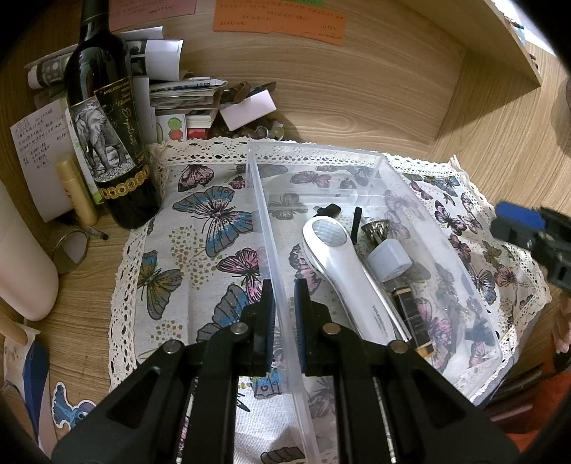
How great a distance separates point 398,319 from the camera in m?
0.155

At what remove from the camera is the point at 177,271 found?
0.180m

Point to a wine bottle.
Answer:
(107,118)

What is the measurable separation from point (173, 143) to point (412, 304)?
0.316 metres

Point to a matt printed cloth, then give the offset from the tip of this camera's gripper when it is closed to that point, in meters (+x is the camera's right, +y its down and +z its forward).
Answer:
(200, 250), offset (-0.081, -0.016, 0.068)

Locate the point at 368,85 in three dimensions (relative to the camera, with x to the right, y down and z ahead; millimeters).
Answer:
(154, -270, 323)

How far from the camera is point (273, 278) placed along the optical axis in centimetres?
11.4

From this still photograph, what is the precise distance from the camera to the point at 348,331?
2.93 inches

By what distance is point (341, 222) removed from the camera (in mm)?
252

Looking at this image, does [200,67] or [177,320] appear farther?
[200,67]

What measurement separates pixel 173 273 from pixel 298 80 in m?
0.336

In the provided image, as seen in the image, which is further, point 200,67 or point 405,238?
point 200,67

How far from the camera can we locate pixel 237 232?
0.220 m

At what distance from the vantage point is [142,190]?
0.195 meters

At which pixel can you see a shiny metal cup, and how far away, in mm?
[375, 228], 228 mm

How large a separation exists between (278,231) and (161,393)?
0.194 m

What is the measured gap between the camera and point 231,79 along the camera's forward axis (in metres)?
0.277

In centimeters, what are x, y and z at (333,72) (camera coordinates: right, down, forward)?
(8.2, -27.0, 29.8)

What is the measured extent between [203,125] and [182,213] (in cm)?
11.0

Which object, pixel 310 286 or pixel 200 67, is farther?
pixel 200 67
